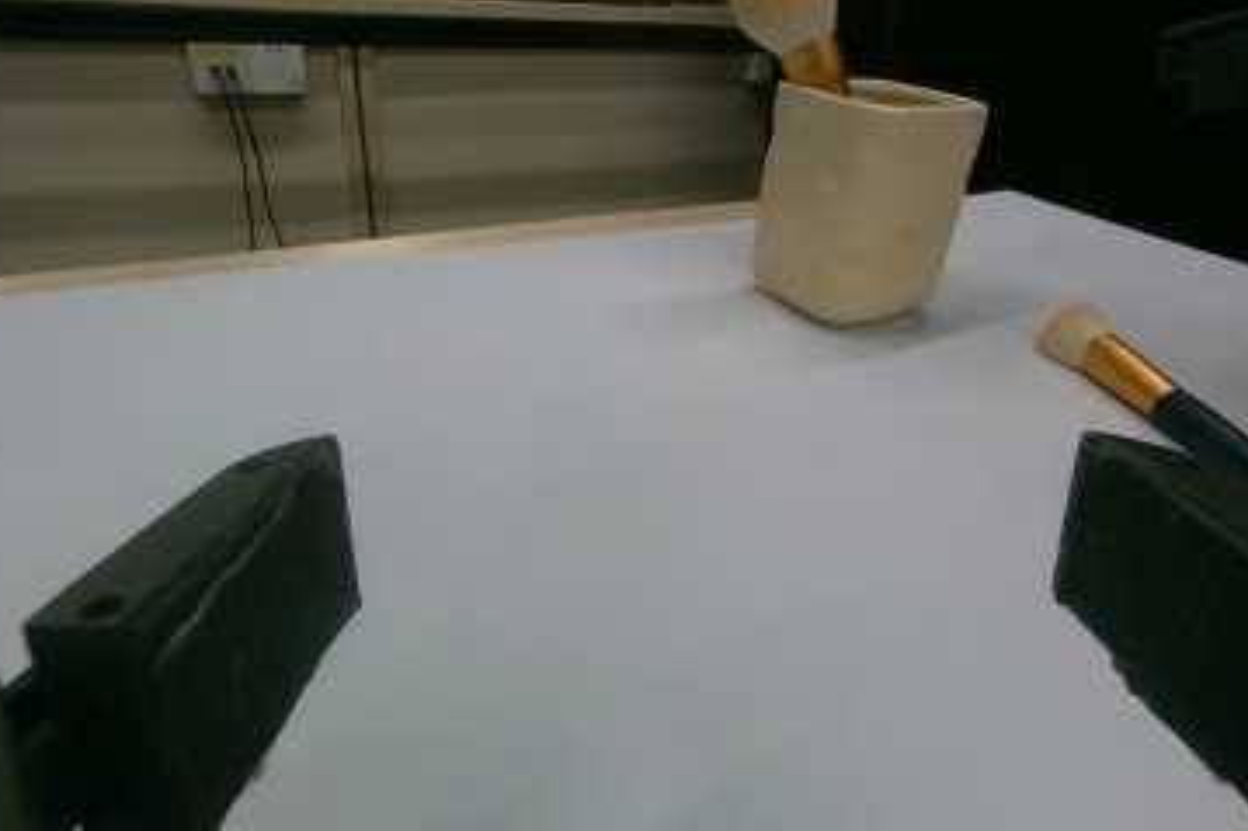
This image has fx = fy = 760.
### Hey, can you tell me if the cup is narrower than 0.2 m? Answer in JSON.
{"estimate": true}

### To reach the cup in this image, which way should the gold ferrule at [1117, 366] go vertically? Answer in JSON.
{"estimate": "up"}

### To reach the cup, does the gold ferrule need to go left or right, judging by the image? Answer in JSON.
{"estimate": "left"}

